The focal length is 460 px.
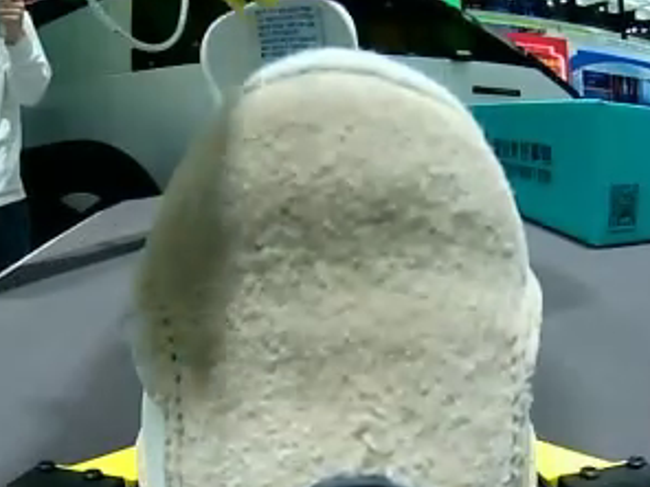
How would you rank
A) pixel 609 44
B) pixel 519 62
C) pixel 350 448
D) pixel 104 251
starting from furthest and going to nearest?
pixel 609 44 → pixel 519 62 → pixel 104 251 → pixel 350 448

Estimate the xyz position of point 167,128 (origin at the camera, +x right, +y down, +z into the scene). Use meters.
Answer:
(-0.864, -0.643, 2.419)

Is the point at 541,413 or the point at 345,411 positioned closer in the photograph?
the point at 345,411

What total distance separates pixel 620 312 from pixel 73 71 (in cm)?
280.1

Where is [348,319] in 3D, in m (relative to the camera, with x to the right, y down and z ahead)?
(0.003, 0.011, 0.068)

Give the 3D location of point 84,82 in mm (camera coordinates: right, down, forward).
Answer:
(-1369, -937, 2296)

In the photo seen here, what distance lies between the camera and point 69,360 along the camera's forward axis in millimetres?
243

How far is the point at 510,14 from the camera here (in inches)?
227.40

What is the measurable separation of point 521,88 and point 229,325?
3.044 metres

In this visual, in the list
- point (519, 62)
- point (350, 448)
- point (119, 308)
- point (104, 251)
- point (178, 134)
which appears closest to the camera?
point (350, 448)

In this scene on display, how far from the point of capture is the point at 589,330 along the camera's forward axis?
9.29 inches

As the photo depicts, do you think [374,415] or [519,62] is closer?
[374,415]

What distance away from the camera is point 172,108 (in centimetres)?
240.3

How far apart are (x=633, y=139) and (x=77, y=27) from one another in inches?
110.35

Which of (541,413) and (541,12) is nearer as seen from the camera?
(541,413)

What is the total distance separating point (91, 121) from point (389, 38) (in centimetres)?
177.5

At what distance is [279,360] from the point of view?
67 mm

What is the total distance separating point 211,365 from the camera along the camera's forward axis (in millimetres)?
69

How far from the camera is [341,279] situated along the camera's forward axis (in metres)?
0.069

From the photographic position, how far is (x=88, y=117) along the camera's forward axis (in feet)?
7.653

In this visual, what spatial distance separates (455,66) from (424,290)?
9.290 feet

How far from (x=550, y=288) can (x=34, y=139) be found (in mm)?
2796

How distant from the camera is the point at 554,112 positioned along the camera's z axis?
1.412ft
